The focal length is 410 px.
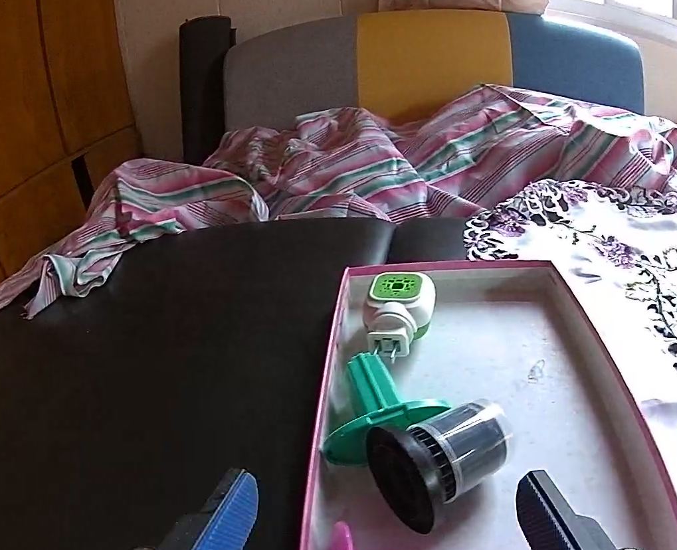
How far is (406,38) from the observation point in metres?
0.909

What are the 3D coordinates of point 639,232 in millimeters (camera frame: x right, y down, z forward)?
(409, -82, 456)

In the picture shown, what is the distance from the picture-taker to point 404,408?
0.679 feet

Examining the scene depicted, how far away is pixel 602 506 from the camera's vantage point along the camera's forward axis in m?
0.163

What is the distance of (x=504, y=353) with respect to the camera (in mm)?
283

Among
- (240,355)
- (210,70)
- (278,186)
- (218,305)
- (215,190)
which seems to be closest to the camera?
(240,355)

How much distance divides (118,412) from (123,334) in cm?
12.4

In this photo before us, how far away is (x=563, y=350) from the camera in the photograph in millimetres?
276

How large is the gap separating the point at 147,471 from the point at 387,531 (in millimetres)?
175

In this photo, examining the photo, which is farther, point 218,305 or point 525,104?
point 525,104

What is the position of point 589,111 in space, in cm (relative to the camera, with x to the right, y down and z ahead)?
(56.9, -42.6, 79.0)

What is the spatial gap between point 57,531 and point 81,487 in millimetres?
42

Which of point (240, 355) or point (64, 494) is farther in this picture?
point (240, 355)

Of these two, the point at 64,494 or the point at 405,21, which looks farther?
the point at 405,21

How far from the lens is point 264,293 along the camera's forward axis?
421 millimetres

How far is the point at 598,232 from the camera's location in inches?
18.03

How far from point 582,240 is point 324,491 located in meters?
0.425

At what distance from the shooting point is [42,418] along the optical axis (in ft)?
1.005

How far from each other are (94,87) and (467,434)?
151.8 cm

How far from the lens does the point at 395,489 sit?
0.586 ft

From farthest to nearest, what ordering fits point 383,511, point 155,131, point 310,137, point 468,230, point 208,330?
point 155,131
point 310,137
point 468,230
point 208,330
point 383,511

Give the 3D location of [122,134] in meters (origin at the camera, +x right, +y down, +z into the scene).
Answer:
(-0.789, -0.551, 1.294)

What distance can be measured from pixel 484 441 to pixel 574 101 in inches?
37.60
